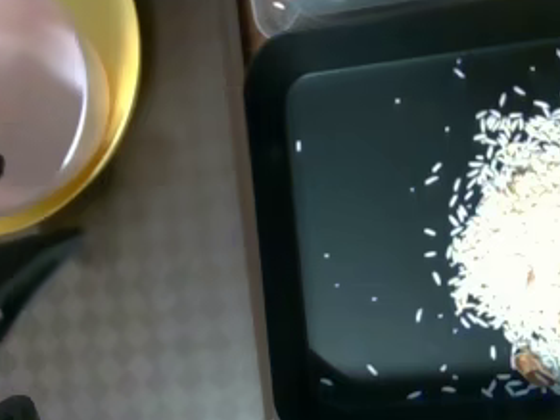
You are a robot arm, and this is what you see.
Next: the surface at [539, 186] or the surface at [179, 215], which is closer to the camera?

The surface at [539, 186]

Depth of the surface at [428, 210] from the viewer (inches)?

Approximately 11.6 inches

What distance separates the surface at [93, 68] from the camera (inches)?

Approximately 12.5 inches

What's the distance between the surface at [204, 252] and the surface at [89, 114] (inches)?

Approximately 3.5 inches

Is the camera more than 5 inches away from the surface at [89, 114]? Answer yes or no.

Yes

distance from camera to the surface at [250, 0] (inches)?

Approximately 12.5 inches

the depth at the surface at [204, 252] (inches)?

Approximately 12.7 inches

